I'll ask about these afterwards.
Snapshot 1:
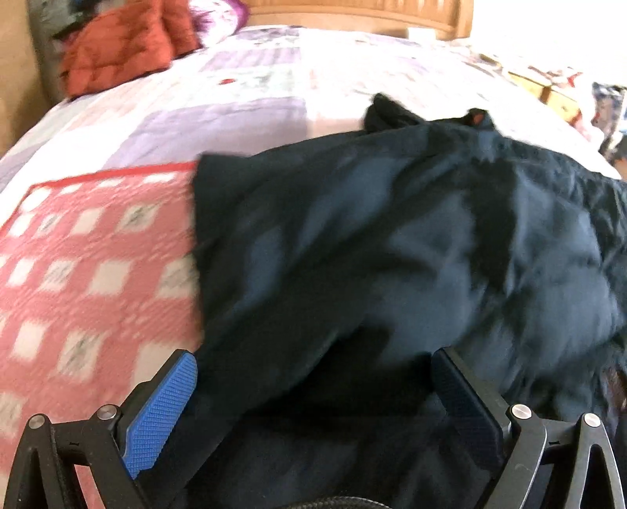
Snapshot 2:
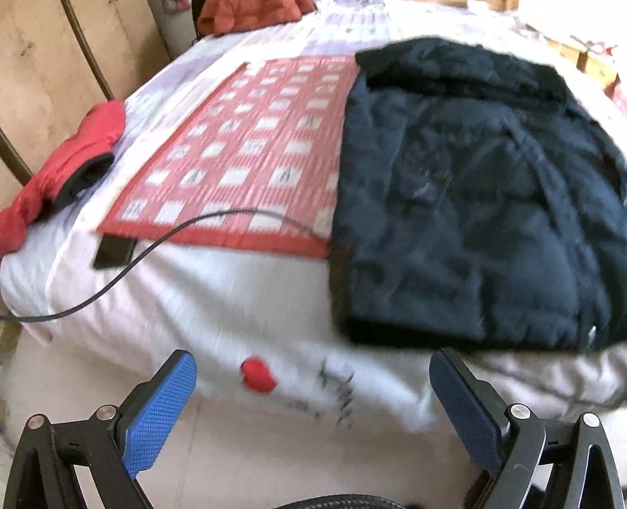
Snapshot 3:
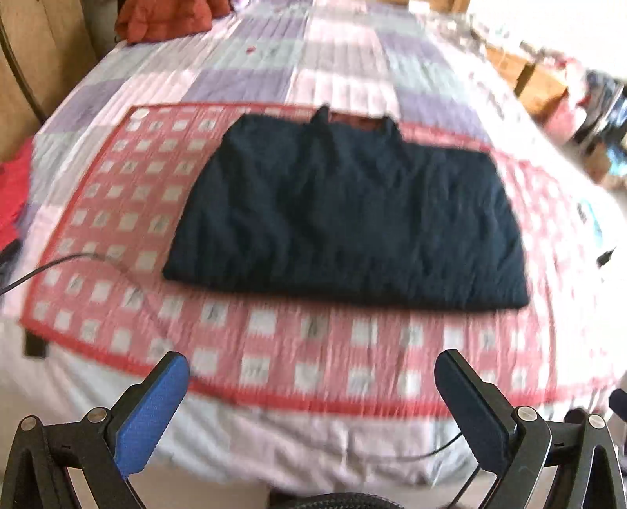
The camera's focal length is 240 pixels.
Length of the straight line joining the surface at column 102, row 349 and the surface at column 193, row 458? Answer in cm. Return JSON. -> {"result_cm": 24.6}
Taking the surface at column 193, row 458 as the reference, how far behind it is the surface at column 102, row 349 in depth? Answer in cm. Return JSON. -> {"result_cm": 5.6}
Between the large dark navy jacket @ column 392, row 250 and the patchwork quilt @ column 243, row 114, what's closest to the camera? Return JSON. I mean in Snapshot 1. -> {"result": "large dark navy jacket"}
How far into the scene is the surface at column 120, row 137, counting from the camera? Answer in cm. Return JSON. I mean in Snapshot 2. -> {"result_cm": 50.0}
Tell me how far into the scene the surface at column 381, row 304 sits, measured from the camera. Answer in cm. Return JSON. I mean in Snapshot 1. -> {"result_cm": 10.8}
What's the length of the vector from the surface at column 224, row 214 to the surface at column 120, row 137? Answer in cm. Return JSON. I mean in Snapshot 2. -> {"result_cm": 53.7}
